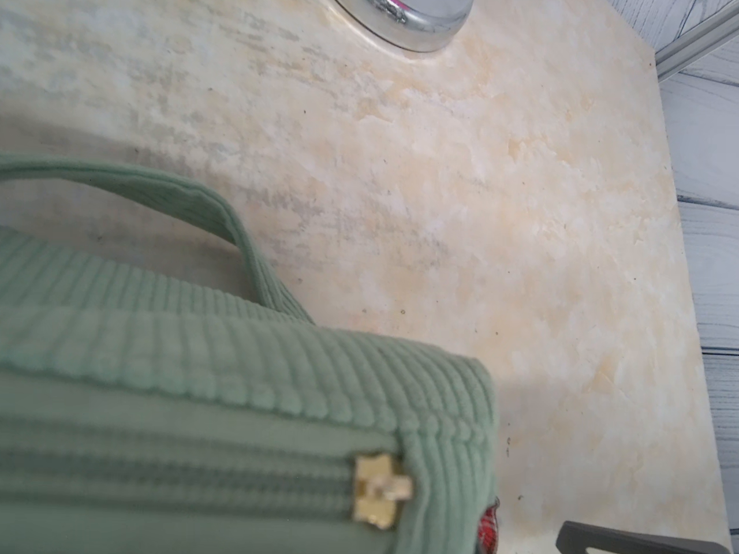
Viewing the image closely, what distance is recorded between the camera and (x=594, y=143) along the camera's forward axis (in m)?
0.403

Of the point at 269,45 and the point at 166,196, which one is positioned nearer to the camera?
the point at 166,196

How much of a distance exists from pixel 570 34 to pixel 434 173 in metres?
0.304

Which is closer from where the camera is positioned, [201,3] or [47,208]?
[47,208]

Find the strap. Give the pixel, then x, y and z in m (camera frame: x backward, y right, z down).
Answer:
[89,178], at (-0.153, -0.099, -0.033)

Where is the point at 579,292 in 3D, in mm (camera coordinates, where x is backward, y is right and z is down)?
(-334, 192, 14)

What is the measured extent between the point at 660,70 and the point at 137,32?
0.681 metres

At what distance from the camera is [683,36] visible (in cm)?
52.4

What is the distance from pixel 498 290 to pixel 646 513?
258 millimetres

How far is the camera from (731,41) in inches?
19.31

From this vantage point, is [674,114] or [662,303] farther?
[674,114]

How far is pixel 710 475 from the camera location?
403mm

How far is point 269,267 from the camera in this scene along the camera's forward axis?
18.3cm

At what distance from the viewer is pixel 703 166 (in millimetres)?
500

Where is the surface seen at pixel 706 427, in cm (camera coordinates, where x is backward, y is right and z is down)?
(-42.0, 41.0, 17.1)

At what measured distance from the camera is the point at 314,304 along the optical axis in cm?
20.0

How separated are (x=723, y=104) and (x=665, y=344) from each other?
1.121 ft

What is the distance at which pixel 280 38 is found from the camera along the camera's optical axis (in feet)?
0.725
